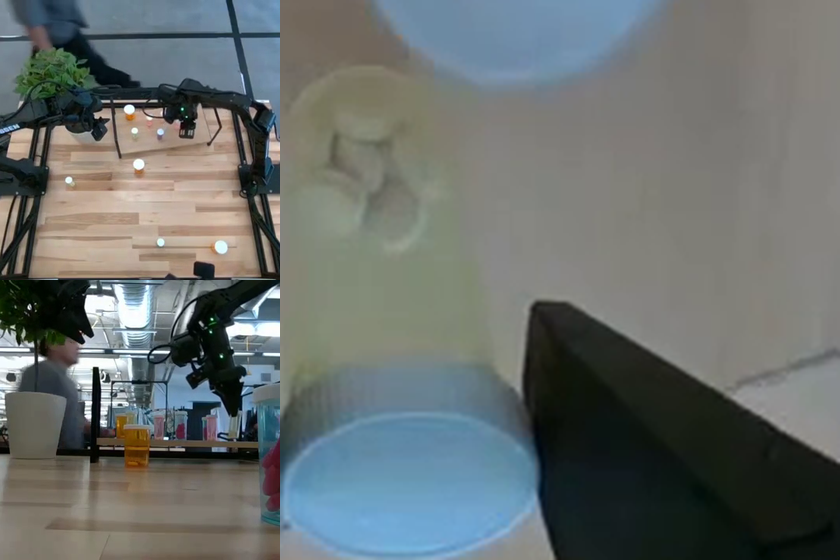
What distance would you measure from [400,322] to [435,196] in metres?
0.016

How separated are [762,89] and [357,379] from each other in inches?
4.11

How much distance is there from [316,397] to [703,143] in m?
0.103

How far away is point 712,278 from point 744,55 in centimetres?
4.6

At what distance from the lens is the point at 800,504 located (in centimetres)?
7.2

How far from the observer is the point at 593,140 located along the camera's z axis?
173 millimetres

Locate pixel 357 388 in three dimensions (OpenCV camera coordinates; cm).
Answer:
(-1.9, 1.0, 9.4)

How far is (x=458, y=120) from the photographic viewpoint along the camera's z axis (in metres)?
0.162

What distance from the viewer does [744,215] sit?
19.4 centimetres

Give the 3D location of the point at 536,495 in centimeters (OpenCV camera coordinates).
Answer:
(-0.3, 2.0, 10.2)

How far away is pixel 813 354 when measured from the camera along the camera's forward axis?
0.735ft

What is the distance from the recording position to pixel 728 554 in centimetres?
7.1

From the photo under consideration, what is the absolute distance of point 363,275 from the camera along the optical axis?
0.330 feet

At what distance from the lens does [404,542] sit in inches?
4.02

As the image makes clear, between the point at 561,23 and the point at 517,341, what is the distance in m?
0.115

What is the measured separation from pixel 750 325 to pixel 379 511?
0.126 metres

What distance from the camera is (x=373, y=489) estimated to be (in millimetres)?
96

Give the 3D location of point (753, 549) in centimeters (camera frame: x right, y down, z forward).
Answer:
(1.1, 1.6, 6.8)
